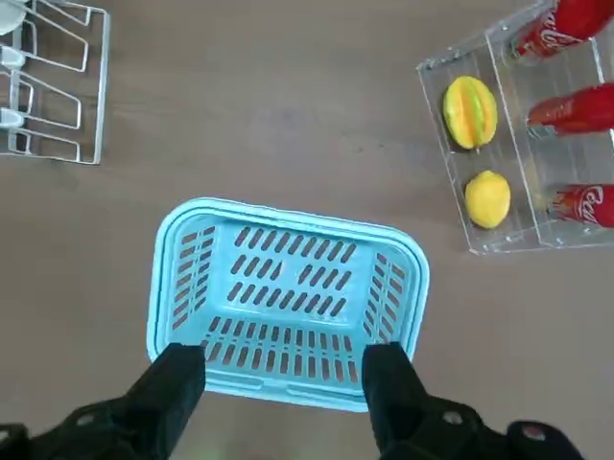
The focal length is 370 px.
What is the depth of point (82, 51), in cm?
55.7
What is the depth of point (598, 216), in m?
0.419
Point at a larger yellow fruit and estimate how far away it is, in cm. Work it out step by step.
Pixel: (470, 112)
Opposite edges: (459, 77), (481, 145)
Apparent size = sqrt((481 - 459)**2 + (145 - 77)**2) = 71 px
Physical size ~ 10.3 cm
Distance = focal length * physical size / apparent size = 370 * 10.3 / 71 = 53.7 cm
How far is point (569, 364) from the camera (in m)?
0.646
